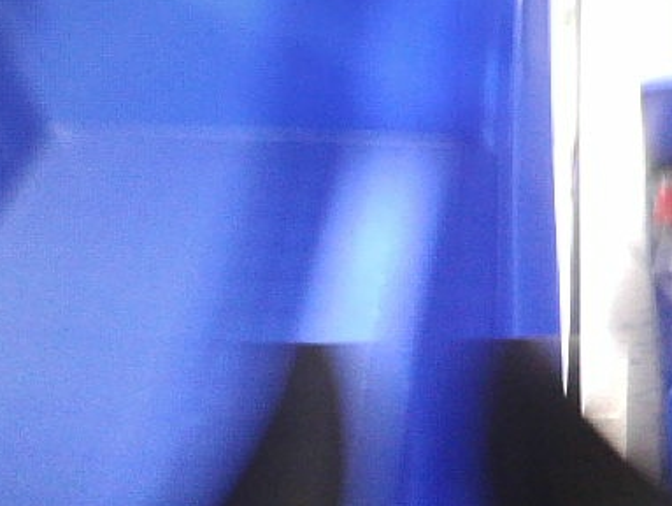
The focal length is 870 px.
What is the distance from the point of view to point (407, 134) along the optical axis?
0.51 m

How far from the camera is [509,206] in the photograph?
269 millimetres

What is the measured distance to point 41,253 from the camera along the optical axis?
0.49m

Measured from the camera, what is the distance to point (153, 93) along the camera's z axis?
525mm

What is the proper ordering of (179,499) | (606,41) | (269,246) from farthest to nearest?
(606,41) > (269,246) > (179,499)

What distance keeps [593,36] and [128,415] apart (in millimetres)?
411

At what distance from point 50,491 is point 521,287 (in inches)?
9.86

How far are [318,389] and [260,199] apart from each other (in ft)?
1.30

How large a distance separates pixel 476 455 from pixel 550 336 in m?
0.13

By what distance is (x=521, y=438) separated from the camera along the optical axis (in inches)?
3.78

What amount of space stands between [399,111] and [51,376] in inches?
9.10

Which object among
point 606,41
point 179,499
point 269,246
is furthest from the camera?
point 606,41

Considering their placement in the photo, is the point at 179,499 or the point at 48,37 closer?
the point at 179,499

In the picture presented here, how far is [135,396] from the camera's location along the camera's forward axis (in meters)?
0.42

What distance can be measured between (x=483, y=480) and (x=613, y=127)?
1.616ft

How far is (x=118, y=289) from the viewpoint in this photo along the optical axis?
0.47 meters

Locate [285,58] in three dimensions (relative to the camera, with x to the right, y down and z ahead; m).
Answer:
(-0.029, -0.110, 0.488)

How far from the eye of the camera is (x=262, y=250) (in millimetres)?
474

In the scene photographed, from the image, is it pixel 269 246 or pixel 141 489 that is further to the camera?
pixel 269 246

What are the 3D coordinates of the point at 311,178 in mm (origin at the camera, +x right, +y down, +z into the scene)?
(-14, -43, 501)

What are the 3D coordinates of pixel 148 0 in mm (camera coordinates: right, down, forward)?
(-103, -138, 474)

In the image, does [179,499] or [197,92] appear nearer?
[179,499]

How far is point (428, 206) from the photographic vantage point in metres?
0.48
